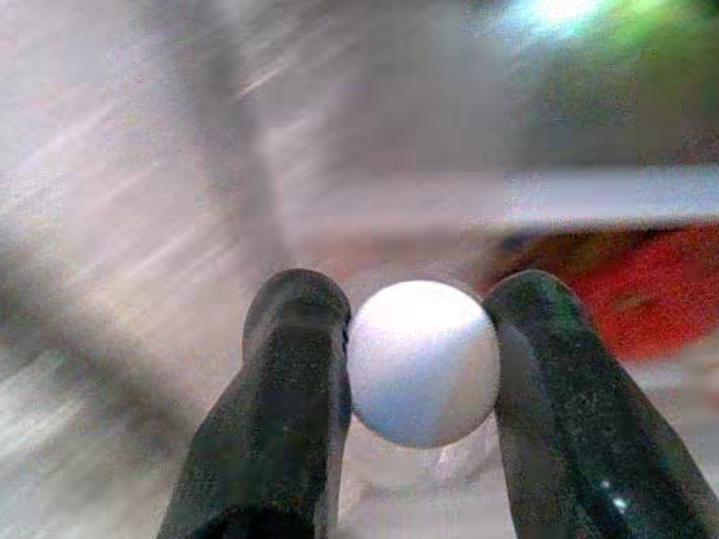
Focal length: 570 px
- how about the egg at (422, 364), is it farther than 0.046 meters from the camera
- Yes
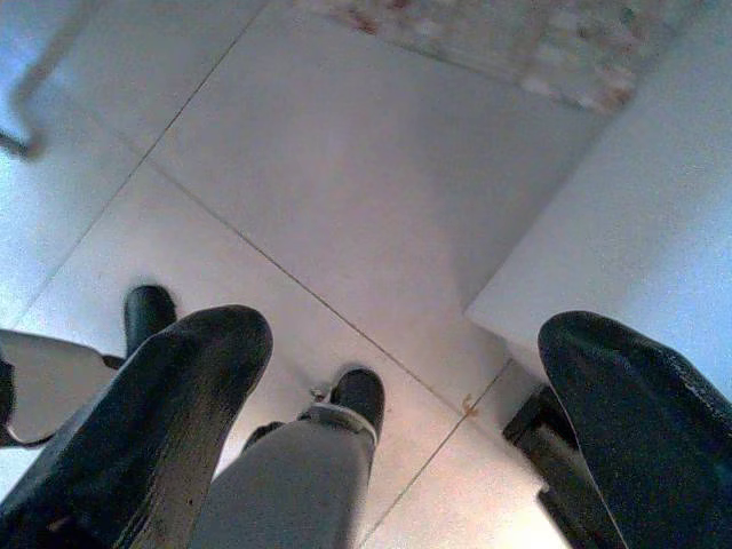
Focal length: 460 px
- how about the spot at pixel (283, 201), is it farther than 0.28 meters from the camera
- Yes
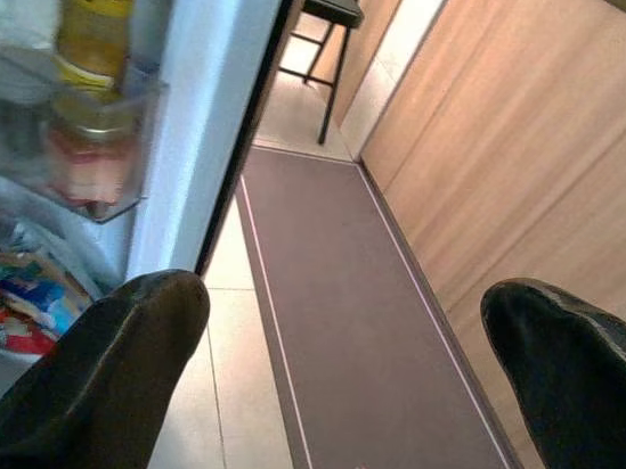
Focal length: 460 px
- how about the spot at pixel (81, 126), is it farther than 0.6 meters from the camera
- No
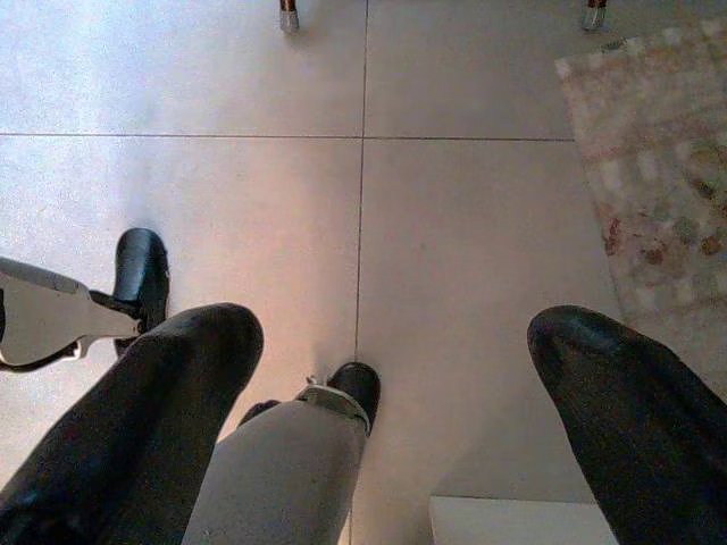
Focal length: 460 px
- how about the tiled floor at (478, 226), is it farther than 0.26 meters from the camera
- Yes
